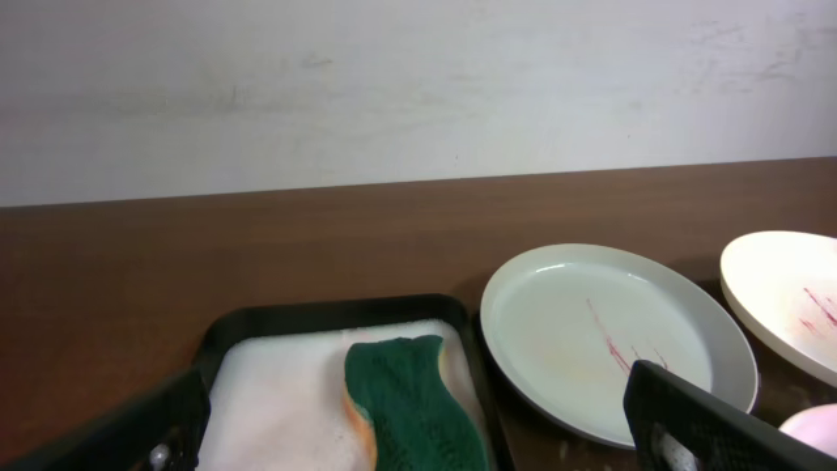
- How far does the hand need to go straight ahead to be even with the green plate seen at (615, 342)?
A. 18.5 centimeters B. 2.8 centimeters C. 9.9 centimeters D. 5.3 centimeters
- A. 18.5 centimeters
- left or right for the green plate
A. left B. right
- B. right
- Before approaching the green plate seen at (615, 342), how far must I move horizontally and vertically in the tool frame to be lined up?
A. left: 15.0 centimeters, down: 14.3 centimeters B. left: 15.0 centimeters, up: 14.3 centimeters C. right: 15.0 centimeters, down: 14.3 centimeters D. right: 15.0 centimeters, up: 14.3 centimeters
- C. right: 15.0 centimeters, down: 14.3 centimeters
